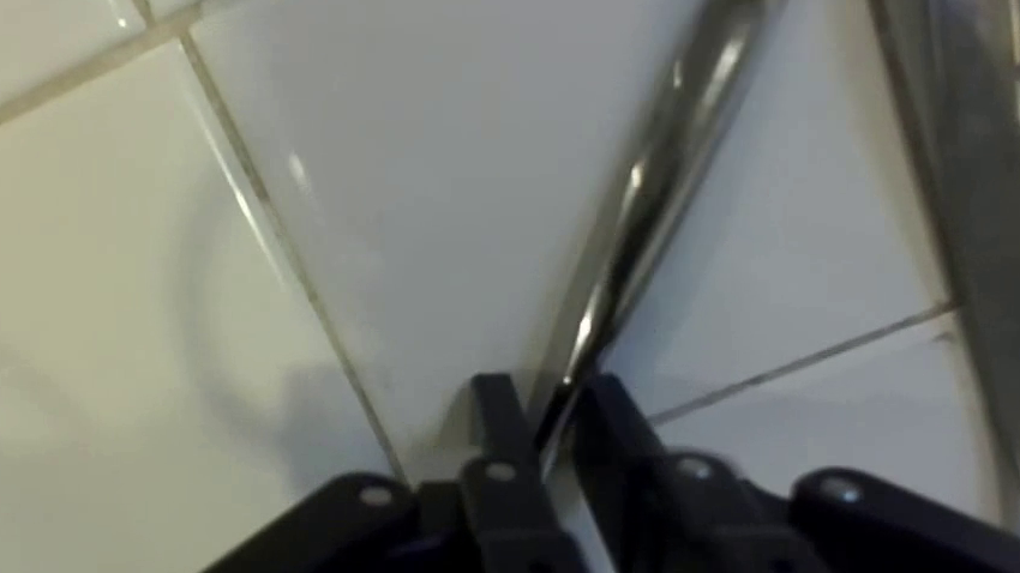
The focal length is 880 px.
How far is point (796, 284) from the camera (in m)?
0.166
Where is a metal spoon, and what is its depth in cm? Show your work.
Position in the image: (691, 109)
Opposite edges: (631, 165), (693, 194)
Apparent span = sqrt((693 - 631)^2 + (194 - 165)^2) = 68 px
True span ≈ 1.3 cm
Depth = focal length * true span / apparent span = 880 * 1.3 / 68 = 16.8 cm
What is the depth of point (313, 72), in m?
0.160
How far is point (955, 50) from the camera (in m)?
0.148
